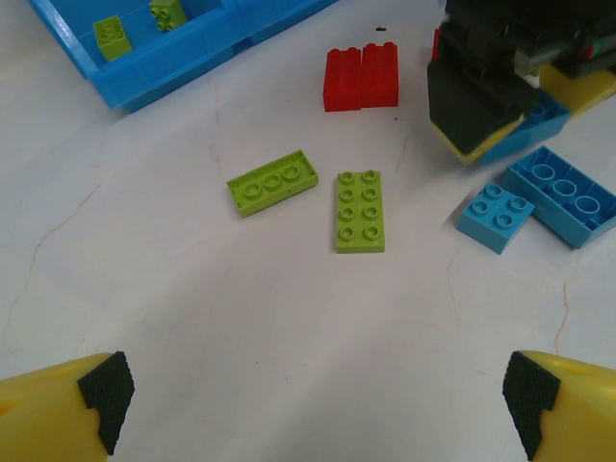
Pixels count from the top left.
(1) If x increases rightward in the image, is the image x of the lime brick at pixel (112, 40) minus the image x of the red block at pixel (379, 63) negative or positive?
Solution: negative
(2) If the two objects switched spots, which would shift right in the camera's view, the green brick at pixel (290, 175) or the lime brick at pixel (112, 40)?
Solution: the lime brick
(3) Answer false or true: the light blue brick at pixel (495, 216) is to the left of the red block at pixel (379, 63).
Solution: false
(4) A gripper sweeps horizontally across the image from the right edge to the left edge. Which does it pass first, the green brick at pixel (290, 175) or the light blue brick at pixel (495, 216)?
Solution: the light blue brick
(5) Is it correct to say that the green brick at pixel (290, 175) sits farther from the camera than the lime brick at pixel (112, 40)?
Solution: no
